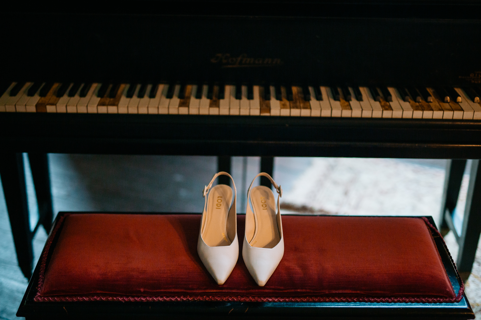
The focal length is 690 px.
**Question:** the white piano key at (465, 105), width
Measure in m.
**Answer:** 0.02 metres

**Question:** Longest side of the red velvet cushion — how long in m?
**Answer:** 0.77 metres

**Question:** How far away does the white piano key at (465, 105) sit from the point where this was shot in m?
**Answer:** 1.54 metres

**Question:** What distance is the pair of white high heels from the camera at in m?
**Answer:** 1.42 metres

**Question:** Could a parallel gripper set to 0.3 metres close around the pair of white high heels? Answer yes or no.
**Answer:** Yes

